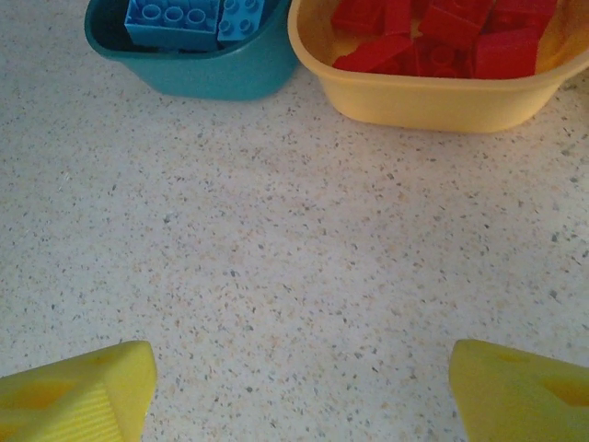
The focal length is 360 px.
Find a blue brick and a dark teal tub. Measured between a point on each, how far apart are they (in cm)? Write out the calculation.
Blue brick: at (168, 25), depth ≈ 25.9 cm
Dark teal tub: at (250, 69), depth ≈ 23.3 cm
Gap in the image plane ≈ 7.7 cm
Depth gap = 25.9 − 23.3 = 2.6 cm
Straight-line distance = √(gap in the image plane² + depth gap²) = √(7.7² + 2.6²) = 8.1 cm
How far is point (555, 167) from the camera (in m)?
0.21
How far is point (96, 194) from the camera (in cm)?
30.2
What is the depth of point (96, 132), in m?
0.32
